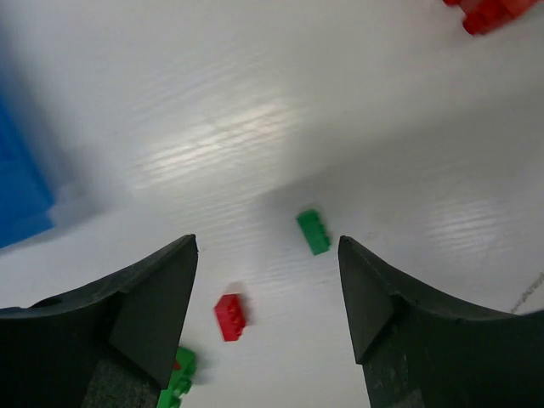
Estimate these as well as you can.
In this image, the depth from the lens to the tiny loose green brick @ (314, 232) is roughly 18.7 cm.
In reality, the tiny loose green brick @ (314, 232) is 1.2 cm wide.
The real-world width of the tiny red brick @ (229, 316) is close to 1.8 cm.
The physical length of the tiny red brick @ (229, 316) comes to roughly 2.9 cm.
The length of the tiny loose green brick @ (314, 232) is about 2.6 cm.
